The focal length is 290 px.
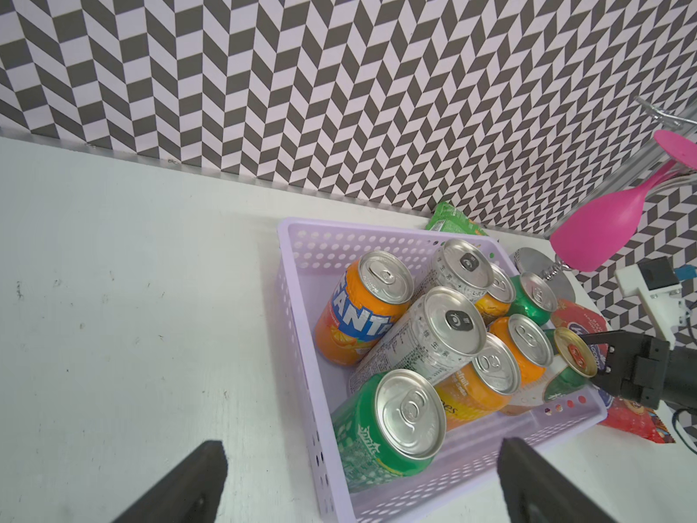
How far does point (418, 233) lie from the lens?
382 millimetres

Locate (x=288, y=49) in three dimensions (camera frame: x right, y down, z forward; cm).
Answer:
(-6.7, -22.3, 34.7)

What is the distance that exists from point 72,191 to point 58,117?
0.324 ft

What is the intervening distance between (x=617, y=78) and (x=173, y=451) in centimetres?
74.5

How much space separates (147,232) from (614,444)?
2.240 ft

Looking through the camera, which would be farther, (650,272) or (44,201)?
(650,272)

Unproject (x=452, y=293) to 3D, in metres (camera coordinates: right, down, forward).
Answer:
(0.084, 0.025, 0.235)

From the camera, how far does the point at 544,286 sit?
0.368m

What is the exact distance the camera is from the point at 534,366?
277 millimetres

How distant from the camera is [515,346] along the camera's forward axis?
0.920 feet

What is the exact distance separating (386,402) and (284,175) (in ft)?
1.207

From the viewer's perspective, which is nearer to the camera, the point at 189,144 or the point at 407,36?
the point at 407,36

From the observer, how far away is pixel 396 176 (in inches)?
20.35

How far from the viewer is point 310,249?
338mm

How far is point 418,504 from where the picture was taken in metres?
0.199

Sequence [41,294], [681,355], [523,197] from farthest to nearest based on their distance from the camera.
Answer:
[523,197] → [681,355] → [41,294]

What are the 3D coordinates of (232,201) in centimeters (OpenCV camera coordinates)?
(-15.3, -7.3, 39.6)

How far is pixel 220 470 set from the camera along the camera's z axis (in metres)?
0.085

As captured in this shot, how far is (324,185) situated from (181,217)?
22.8 centimetres

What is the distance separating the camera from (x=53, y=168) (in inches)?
12.43

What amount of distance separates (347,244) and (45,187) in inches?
12.31

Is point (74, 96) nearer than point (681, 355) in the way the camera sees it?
No

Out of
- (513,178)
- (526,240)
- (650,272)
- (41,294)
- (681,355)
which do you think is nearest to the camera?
(41,294)
